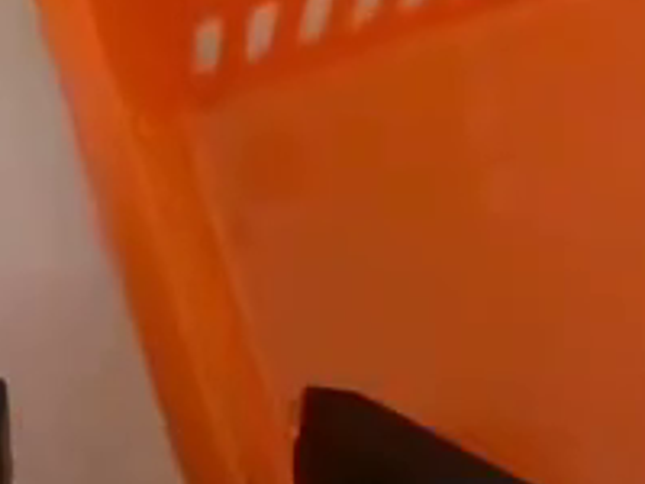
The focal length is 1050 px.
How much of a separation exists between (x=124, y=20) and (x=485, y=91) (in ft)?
0.196

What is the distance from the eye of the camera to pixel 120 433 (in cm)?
14.1

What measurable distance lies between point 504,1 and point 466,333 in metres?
0.047

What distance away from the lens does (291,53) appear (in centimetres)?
14.4

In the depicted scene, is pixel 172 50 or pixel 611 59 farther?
pixel 611 59

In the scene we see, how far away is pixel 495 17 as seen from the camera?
15.7 centimetres

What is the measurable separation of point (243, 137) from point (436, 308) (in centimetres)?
3.5

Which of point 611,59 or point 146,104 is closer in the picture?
point 146,104

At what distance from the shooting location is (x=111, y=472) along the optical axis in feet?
0.459

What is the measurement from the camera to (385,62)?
15.3cm

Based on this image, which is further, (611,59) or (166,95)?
(611,59)

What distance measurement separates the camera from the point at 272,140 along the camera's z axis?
0.149 metres

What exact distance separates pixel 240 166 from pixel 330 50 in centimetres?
2.0

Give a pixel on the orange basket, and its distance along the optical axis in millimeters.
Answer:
(591, 204), 157 millimeters

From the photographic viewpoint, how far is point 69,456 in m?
0.139

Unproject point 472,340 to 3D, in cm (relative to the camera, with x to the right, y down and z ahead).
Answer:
(1.9, 1.3, 15.1)

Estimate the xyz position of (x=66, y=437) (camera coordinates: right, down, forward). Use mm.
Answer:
(-35, 27, 139)

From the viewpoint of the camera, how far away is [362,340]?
14.8 centimetres
